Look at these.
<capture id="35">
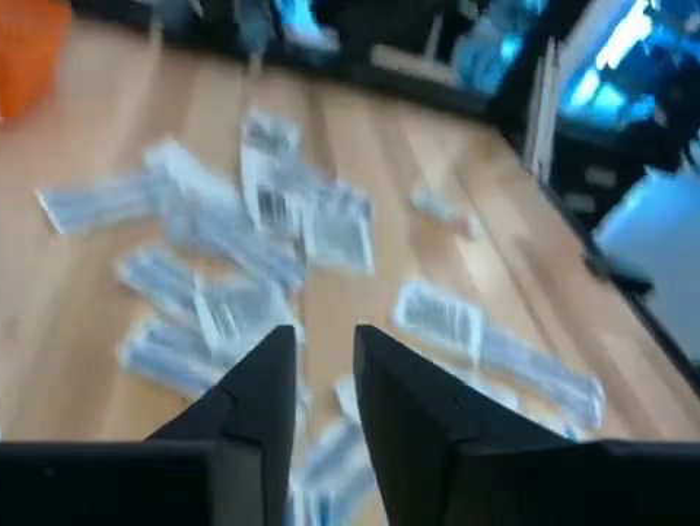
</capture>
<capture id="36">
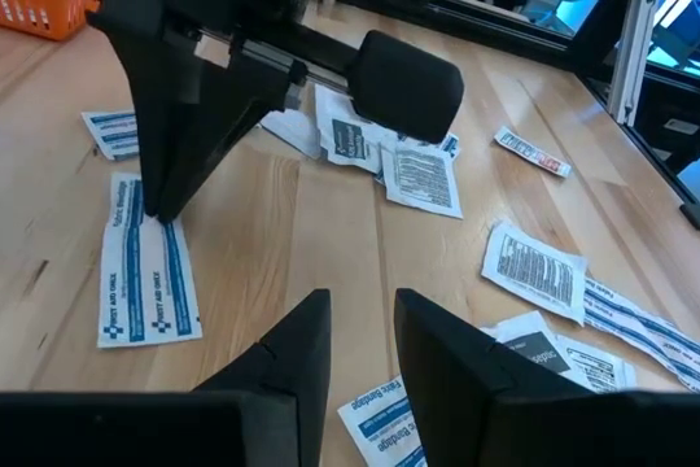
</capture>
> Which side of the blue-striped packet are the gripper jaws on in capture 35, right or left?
right
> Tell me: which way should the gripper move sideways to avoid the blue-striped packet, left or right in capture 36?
right
